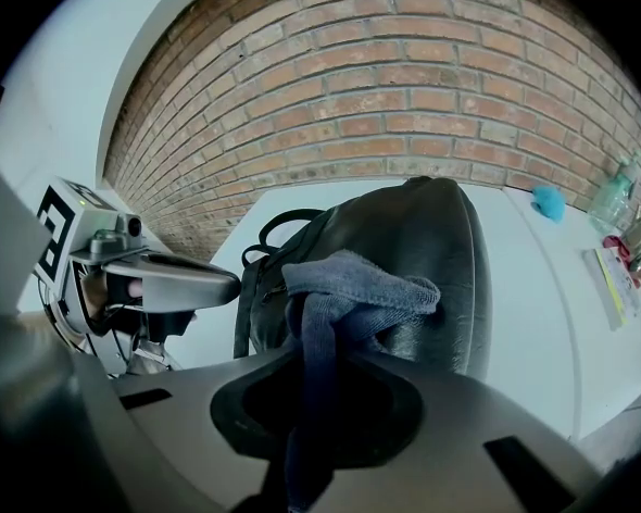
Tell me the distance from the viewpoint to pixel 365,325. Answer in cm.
About 9.8 centimetres from the camera.
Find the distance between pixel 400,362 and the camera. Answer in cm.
It's 7.2 centimetres away.
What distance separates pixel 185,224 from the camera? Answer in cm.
Maybe 100.6 centimetres.
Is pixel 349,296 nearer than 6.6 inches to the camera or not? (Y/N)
Y
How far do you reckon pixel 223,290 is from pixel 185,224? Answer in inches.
The distance is about 51.5 inches.
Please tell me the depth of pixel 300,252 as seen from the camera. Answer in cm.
Approximately 26.7 centimetres.
